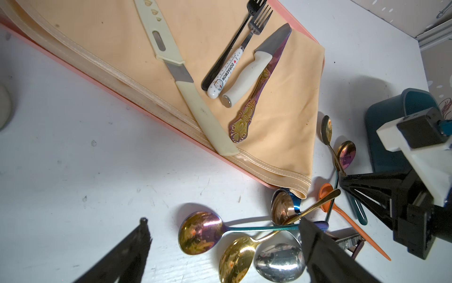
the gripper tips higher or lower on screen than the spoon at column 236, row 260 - higher
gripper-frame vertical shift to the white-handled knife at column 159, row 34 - 10.5 centimetres up
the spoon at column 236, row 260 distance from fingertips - 11.3 centimetres
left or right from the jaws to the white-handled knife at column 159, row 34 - left
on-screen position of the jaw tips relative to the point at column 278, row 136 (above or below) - below
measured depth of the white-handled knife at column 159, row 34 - 18.5 centimetres
